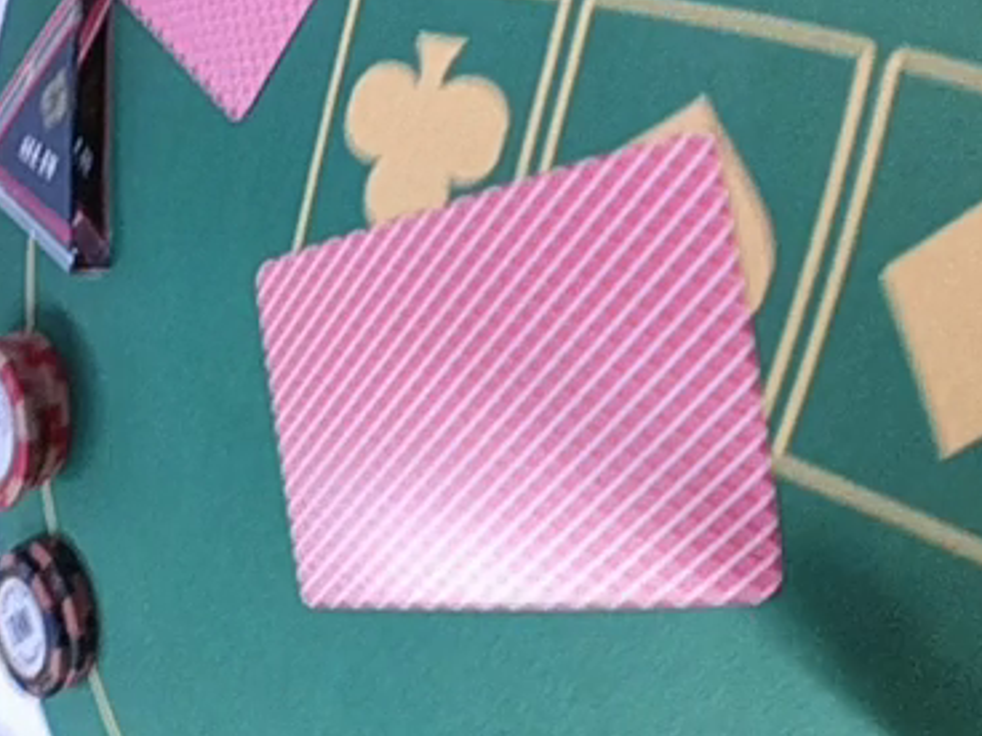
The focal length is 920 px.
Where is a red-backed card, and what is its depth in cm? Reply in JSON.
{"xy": [519, 412], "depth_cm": 13.6}
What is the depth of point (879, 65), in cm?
9.9
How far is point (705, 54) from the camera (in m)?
0.113
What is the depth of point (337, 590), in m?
0.163
